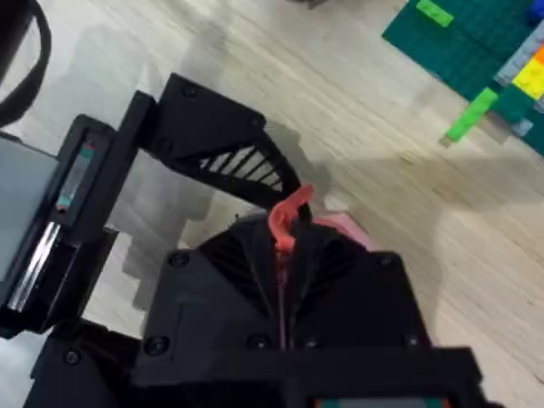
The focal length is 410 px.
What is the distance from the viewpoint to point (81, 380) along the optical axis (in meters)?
0.192

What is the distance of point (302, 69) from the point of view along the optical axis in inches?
11.50

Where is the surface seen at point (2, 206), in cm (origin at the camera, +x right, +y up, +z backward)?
(-10.4, -0.1, -16.3)

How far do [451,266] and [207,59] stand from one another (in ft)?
0.739

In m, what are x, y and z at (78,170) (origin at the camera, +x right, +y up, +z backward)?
(-0.084, 0.015, -0.183)

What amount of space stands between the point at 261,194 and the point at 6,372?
27.2cm

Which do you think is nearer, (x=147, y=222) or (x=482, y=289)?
(x=482, y=289)

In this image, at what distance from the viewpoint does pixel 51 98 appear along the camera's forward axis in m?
0.329

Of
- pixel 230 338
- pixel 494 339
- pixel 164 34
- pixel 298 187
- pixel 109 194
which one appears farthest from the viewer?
pixel 164 34

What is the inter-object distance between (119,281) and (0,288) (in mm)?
141

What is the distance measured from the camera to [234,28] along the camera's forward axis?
0.989 ft

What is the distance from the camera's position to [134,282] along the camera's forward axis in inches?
12.44

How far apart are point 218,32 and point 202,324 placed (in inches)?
9.55

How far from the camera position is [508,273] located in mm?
267

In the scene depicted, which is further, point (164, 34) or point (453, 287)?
point (164, 34)

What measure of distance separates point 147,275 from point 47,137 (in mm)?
137

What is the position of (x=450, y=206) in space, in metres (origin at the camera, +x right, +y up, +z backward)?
(0.119, -0.002, -0.274)

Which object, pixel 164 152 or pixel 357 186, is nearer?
pixel 164 152

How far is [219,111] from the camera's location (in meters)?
0.204

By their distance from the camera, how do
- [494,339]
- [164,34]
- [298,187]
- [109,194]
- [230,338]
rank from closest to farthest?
[230,338]
[109,194]
[298,187]
[494,339]
[164,34]

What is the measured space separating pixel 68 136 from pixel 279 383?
5.63 inches

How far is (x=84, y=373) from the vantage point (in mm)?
193

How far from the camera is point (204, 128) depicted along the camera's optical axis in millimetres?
203
